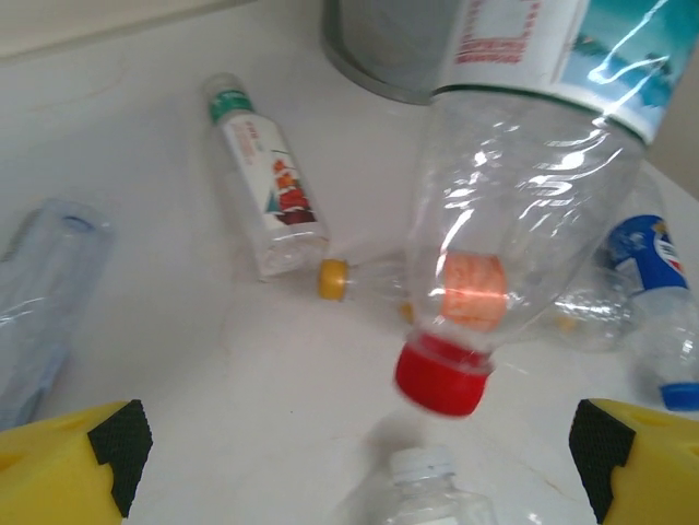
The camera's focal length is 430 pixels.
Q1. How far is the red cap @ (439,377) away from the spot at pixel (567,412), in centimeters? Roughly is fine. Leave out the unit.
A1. 26

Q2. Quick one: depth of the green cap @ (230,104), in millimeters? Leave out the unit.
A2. 372

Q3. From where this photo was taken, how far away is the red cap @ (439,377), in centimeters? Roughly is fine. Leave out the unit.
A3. 14

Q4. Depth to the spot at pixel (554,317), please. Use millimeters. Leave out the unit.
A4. 384

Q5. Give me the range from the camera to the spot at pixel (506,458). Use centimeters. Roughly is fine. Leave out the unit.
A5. 31

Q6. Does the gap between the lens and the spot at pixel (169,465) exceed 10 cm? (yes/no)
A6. yes

